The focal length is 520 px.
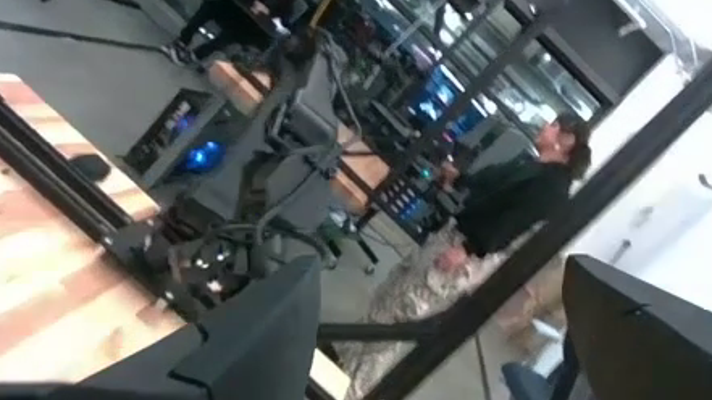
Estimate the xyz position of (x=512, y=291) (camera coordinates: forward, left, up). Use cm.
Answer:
(68.7, -21.0, -12.2)

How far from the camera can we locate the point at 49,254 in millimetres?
687

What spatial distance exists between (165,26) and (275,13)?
1.131m

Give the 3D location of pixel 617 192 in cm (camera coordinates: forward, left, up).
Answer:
(64.3, -33.5, 0.9)

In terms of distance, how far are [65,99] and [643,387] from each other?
317.7 centimetres

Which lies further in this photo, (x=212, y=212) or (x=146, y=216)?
(x=146, y=216)

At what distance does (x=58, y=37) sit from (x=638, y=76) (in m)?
4.058

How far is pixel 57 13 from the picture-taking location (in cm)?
354.2

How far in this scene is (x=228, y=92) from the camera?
2.106 meters

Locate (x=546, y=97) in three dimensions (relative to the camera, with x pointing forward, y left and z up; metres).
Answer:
(3.946, -1.485, 0.798)

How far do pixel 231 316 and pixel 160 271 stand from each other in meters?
0.747

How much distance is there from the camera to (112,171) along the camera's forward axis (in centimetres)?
92.7

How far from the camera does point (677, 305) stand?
7.7 cm

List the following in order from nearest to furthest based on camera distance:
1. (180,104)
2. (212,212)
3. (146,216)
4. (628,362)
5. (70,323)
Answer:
(628,362) → (70,323) → (212,212) → (146,216) → (180,104)

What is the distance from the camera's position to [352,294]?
137.47 inches

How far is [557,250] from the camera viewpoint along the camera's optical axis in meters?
0.669

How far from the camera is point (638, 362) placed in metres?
0.076

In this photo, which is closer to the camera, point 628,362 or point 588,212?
point 628,362

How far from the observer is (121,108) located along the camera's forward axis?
10.402 feet

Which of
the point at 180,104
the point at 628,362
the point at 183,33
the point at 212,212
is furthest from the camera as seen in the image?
the point at 183,33

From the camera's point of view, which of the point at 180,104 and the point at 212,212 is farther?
the point at 180,104

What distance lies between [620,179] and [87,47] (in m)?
3.612

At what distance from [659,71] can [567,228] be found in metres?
3.970
